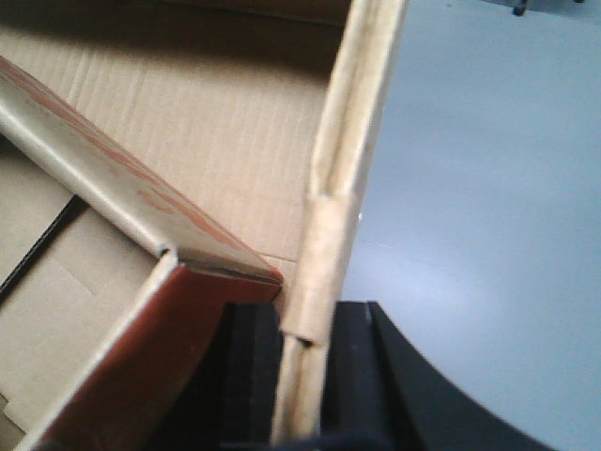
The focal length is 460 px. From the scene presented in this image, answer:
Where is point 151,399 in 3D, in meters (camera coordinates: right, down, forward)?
(-0.054, 0.069, 0.170)

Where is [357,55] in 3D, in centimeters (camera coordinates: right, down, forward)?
(1.4, -3.6, 10.9)

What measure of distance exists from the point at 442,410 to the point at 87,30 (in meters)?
0.317

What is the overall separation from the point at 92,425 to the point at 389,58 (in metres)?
0.137

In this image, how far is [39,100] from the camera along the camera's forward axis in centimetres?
23.2

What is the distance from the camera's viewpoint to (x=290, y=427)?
87 millimetres

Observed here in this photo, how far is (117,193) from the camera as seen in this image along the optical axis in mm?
154

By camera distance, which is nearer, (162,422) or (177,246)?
(162,422)

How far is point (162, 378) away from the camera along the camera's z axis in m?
0.168

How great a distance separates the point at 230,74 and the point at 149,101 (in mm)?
53

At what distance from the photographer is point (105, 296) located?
0.260 m

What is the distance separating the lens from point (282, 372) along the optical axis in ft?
0.295

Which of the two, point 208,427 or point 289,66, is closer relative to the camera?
point 208,427

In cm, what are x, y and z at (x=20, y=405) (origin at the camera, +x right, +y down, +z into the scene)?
(-15.5, 10.8, 25.8)

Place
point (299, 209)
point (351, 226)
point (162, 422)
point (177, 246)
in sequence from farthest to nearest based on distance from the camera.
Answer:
point (299, 209) → point (177, 246) → point (351, 226) → point (162, 422)

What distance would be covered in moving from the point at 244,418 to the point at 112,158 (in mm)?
180

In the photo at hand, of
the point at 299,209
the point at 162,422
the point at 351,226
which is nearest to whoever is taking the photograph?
the point at 162,422

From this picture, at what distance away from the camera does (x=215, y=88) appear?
27.9 centimetres

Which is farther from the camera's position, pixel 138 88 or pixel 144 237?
pixel 138 88

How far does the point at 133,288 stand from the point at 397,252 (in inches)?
35.52

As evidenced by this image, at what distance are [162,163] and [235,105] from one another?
5.5 centimetres

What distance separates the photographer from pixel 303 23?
277mm

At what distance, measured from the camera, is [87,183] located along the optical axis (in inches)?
5.80
